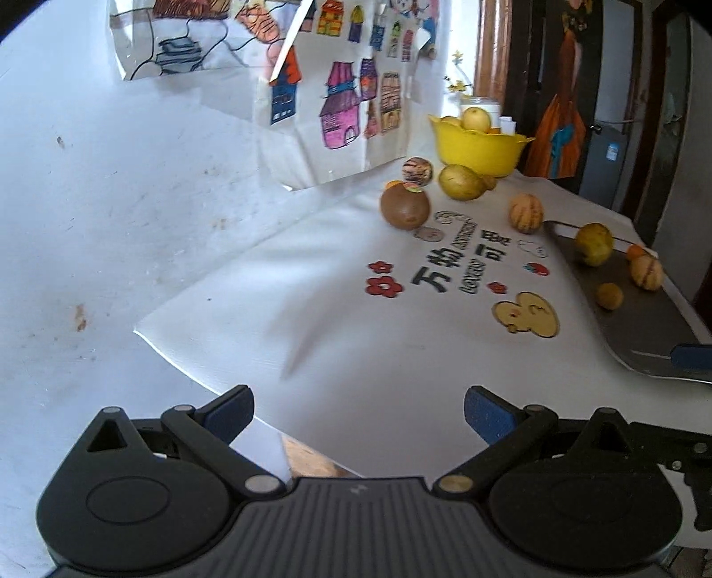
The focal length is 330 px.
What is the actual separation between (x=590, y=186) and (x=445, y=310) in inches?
78.12

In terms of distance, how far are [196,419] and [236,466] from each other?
0.134ft

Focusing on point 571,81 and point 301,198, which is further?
point 571,81

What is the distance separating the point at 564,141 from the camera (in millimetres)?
1001

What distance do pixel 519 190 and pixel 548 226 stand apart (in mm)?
184

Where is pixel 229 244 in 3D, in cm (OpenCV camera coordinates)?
(-12.1, -5.9, 28.9)

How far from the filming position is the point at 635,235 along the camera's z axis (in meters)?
0.46

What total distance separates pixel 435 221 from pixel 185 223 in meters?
0.29

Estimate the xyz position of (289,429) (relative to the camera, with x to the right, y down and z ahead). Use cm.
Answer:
(-3.8, 6.5, 16.7)

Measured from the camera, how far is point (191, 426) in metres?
0.08

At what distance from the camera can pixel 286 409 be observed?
0.575ft

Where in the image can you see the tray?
[641, 311]

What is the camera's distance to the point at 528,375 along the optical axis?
7.88 inches

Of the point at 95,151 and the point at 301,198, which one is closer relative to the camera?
the point at 95,151

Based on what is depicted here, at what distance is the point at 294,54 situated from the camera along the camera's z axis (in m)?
0.24

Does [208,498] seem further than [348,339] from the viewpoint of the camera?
No

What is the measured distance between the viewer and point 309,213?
376 mm

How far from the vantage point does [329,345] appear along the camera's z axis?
0.22 meters
